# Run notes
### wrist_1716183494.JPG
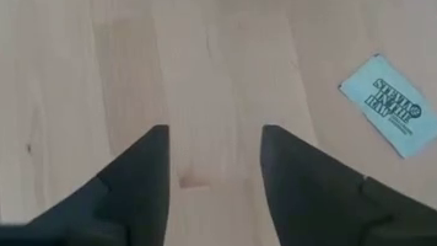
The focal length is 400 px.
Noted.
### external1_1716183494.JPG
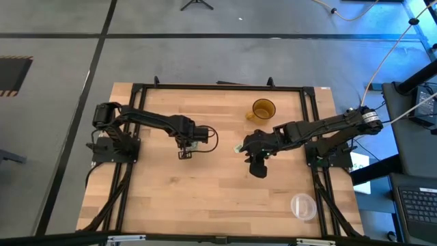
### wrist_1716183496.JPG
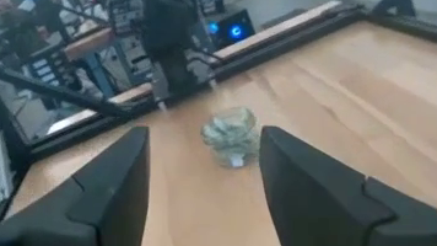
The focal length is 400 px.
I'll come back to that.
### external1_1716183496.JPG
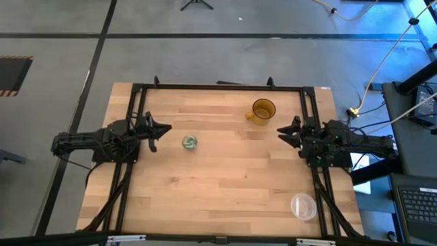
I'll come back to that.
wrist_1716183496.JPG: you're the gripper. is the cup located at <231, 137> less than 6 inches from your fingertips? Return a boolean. false
